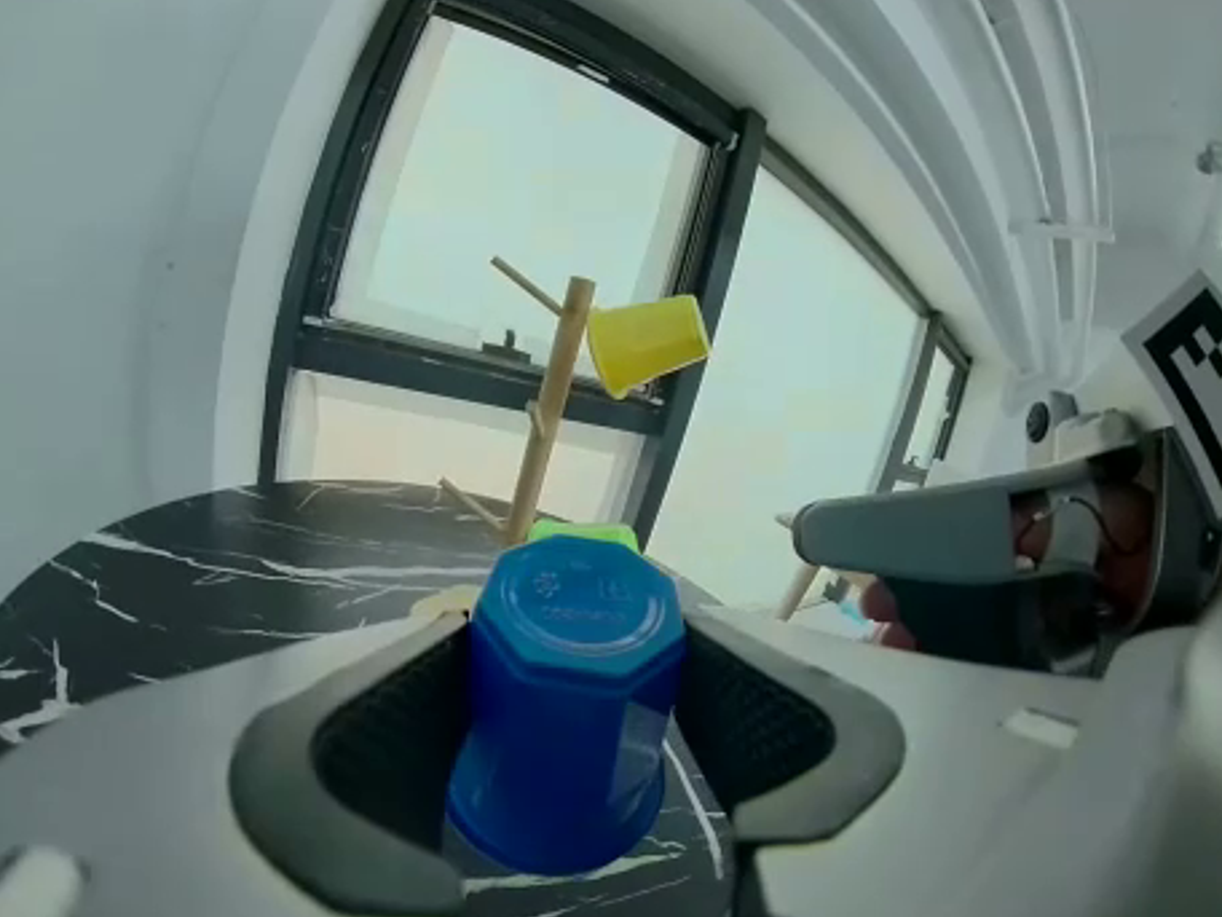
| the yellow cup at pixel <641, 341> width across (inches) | 2 |
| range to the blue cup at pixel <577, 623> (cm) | 9 |
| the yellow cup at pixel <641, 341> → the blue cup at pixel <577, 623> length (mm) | 217 |
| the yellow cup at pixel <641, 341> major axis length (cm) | 8 |
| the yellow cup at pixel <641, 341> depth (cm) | 28 |
